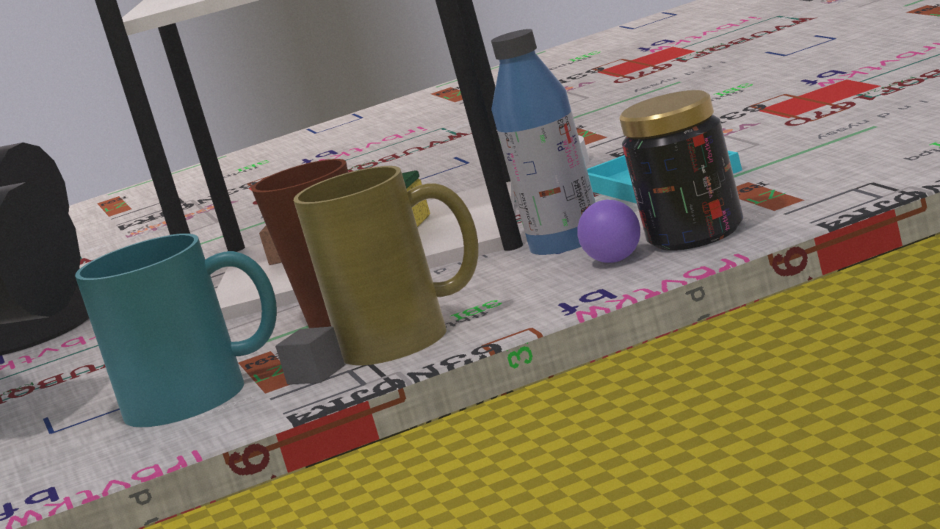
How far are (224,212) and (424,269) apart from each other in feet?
1.28

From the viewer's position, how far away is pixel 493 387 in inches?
50.03

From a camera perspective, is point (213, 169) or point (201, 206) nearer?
point (213, 169)

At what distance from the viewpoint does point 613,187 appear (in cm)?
154.4

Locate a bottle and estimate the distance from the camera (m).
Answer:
(539, 145), 1.420 m

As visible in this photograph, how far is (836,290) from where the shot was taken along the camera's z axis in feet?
12.33

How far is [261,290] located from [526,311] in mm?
173

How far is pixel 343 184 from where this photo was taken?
4.409 feet

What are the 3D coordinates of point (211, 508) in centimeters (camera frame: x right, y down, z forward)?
(-45.0, 42.4, 354.3)

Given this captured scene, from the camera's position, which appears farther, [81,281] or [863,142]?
[863,142]

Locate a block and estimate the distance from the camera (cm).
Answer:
[310, 355], 129.6 cm

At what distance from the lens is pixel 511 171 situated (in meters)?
1.44

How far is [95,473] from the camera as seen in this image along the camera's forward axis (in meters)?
1.25

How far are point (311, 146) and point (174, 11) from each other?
24.83 inches

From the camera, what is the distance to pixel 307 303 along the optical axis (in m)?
1.41

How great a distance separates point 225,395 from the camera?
1.32 metres

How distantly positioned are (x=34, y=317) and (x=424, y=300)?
0.26 m

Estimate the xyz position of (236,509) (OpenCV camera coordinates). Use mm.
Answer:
(-403, 422, 3503)

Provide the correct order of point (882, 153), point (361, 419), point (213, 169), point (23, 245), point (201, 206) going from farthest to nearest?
point (201, 206) → point (213, 169) → point (882, 153) → point (23, 245) → point (361, 419)
